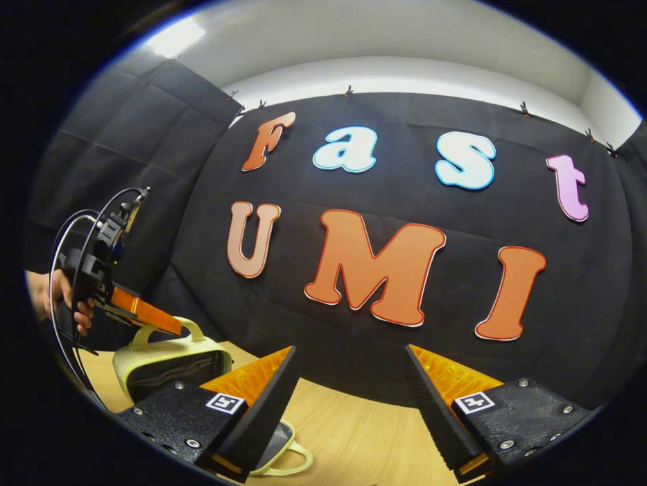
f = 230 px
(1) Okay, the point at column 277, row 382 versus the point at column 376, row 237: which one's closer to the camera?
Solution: point at column 277, row 382
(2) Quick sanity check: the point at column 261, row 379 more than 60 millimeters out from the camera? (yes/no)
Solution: Yes.
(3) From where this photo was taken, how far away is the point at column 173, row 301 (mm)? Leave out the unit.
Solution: 834
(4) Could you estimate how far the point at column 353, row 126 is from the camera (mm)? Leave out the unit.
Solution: 712
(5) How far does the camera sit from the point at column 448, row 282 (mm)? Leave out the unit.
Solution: 482
